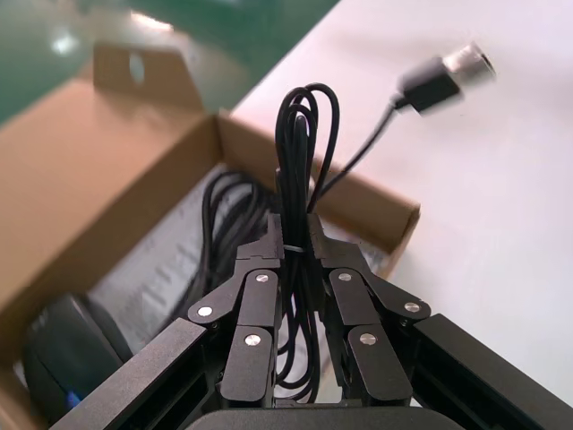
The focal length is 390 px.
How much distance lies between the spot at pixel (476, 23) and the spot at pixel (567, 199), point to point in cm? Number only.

25.5

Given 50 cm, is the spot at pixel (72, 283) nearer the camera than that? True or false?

True.

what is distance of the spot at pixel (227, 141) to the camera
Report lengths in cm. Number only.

34.6

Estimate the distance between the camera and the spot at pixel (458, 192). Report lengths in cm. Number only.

33.6

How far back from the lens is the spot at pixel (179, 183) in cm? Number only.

33.5

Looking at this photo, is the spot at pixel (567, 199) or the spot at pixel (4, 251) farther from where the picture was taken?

spot at pixel (567, 199)

